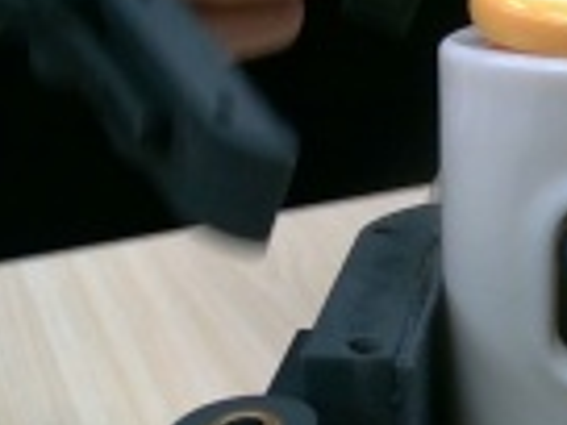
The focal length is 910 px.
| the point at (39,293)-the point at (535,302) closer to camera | The point at (535,302). |
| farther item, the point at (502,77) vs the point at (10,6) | The point at (10,6). |
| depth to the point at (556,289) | 7.3 cm. |
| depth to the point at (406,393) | 7.0 cm. |
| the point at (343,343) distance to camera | 7.3 cm. |
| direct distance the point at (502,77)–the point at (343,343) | 2.5 cm. |
